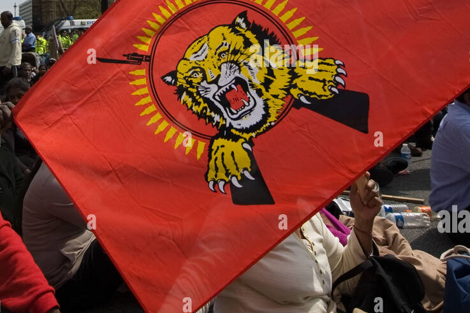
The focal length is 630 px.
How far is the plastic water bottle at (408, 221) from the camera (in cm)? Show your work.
Edges: (387, 219), (429, 217)
Physical size ≈ 36.7 cm
Size in pixels = √((429 − 387)² + (219 − 217)²) = 42 px
Distance from the camera = focal length × physical size / size in pixels = 630 × 36.7 / 42 = 550.5 cm
